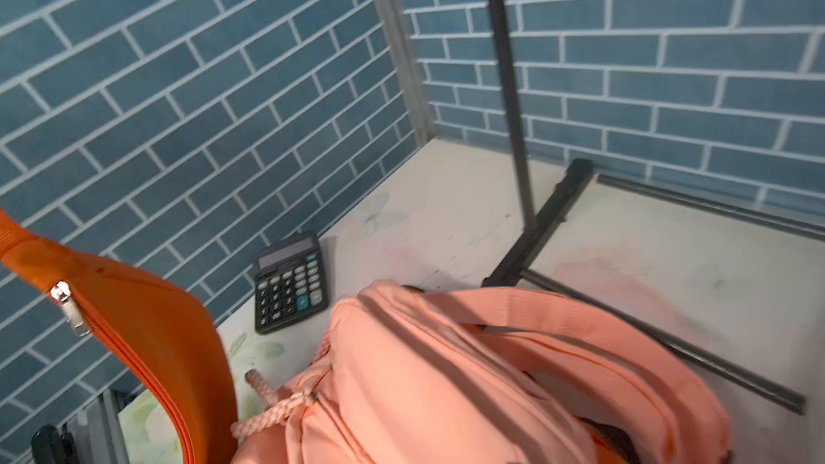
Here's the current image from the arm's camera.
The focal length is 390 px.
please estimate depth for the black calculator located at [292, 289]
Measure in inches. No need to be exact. Depth: 24 inches.
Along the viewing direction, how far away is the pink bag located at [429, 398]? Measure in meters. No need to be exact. The camera is 0.27 meters from the pink bag located at [429, 398].
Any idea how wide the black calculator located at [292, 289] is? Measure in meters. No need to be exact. About 0.12 meters, judging by the image.
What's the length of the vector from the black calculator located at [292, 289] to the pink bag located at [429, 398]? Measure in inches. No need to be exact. 15 inches
